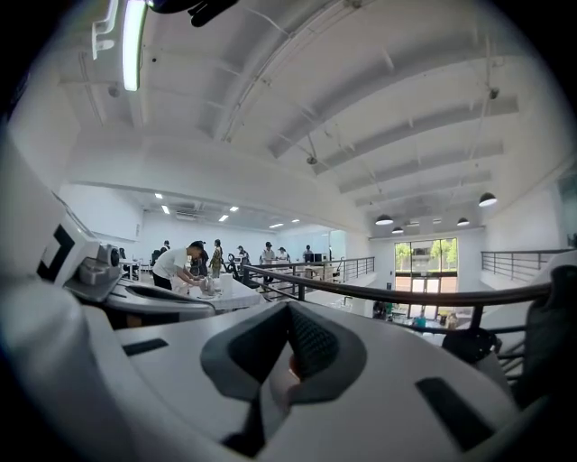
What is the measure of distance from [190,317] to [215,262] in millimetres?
4532

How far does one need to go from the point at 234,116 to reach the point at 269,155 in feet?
4.231

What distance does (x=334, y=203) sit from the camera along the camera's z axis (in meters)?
4.567

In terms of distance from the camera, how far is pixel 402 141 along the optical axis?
7.411 feet

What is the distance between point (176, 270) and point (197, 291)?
590mm

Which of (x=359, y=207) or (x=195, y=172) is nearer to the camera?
(x=195, y=172)

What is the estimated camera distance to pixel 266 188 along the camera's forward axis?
2856mm

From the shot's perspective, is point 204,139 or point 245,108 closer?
point 245,108

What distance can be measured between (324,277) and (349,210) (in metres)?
2.827

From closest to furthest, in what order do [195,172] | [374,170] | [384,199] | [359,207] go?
[195,172] < [374,170] < [384,199] < [359,207]

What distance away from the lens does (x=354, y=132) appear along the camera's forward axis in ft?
7.780

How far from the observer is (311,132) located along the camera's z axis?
216.7 cm

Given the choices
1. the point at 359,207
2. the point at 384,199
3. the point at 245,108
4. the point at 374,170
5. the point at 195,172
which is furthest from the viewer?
the point at 359,207

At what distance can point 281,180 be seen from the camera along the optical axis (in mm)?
3164

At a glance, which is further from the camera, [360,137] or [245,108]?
[360,137]

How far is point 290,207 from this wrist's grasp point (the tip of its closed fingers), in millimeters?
3187

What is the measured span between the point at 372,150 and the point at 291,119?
196.7 cm

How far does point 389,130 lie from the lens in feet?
6.964

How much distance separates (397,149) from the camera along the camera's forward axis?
2569 millimetres

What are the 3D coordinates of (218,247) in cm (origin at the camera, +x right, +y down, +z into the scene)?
(-231.6, 49.2, 409.1)

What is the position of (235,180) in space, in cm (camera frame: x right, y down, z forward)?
(-105.3, -101.8, 243.4)

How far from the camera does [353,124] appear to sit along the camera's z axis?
7.105 feet

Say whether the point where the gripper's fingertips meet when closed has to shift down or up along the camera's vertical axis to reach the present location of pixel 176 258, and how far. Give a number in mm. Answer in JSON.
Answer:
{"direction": "down", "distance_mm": 324}

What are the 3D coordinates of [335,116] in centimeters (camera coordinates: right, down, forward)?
(76.4, -193.5, 180.3)

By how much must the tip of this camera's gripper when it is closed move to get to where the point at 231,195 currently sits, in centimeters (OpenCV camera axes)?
(-107.2, -73.5, 222.3)

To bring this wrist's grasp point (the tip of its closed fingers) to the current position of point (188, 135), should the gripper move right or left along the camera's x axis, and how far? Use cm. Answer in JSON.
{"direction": "left", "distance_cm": 187.6}

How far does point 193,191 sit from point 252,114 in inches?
65.83
